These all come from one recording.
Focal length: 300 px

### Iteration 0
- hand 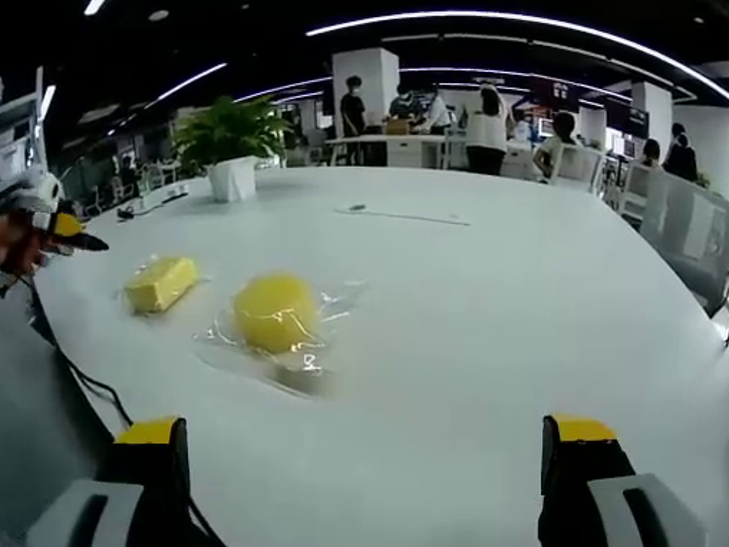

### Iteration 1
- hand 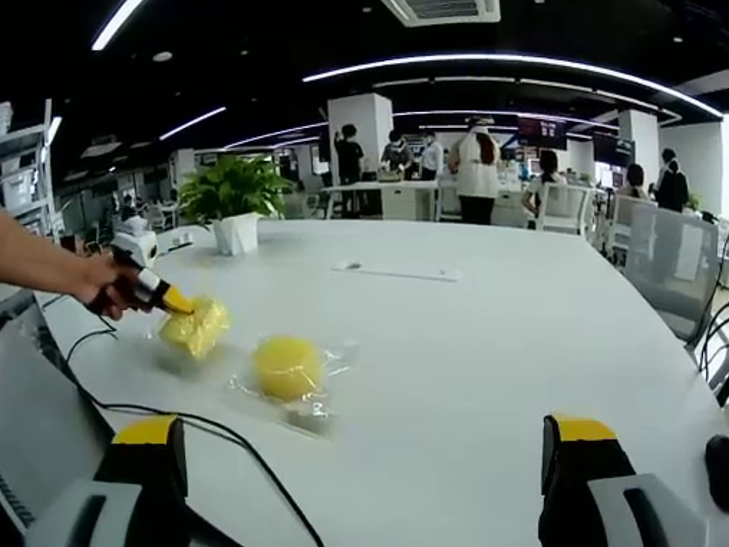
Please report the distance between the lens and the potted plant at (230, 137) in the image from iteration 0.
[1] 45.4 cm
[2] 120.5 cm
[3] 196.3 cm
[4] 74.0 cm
4
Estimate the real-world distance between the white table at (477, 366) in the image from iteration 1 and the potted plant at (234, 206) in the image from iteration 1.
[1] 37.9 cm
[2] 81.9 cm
2
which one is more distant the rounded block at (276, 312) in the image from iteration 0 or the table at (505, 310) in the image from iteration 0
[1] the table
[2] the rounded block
1
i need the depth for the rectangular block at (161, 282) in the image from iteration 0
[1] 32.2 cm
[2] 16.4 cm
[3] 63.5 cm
1
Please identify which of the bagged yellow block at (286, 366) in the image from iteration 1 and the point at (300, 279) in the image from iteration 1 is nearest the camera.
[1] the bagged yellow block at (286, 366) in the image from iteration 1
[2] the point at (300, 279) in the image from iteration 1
1
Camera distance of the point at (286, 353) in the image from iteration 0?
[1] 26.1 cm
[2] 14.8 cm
1
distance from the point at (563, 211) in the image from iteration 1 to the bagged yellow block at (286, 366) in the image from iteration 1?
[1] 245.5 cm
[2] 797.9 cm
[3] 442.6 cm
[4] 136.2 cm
1
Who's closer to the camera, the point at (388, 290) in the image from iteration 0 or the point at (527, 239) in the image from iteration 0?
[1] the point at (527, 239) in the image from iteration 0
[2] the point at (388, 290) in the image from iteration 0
2
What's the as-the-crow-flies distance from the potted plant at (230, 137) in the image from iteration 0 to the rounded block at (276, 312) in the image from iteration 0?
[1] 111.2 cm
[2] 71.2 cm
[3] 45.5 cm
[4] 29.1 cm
2
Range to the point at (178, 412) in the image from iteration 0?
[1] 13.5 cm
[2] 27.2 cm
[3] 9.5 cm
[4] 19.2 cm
4
